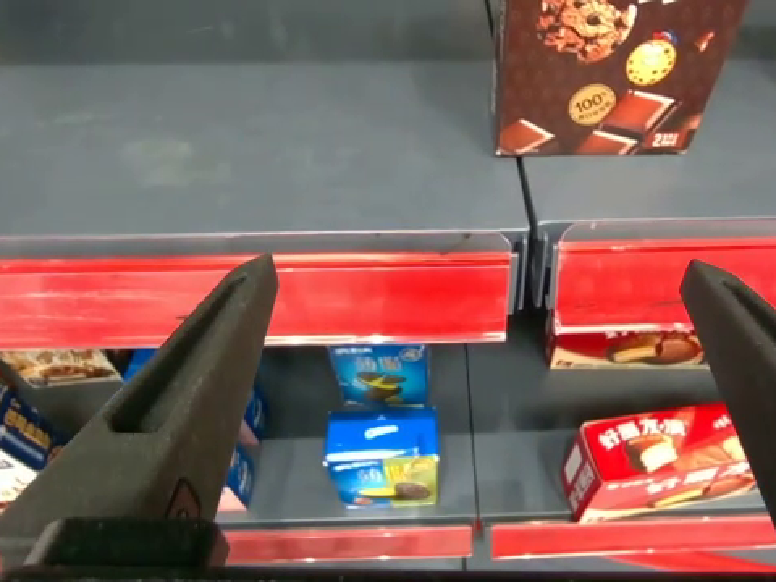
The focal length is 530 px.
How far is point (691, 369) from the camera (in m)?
0.635
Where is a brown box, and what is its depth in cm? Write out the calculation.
Location: (611, 63)
Endpoints: (497, 77), (716, 77)
Size in pixels = 716 - 497 = 219 px
Physical size ≈ 9.0 cm
Depth = focal length × physical size / size in pixels = 530 × 9.0 / 219 = 21.8 cm
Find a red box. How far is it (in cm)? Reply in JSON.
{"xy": [653, 461], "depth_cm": 47.8}
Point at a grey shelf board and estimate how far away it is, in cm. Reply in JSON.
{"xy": [206, 122], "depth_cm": 26.4}
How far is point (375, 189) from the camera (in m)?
0.233
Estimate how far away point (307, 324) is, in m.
0.235
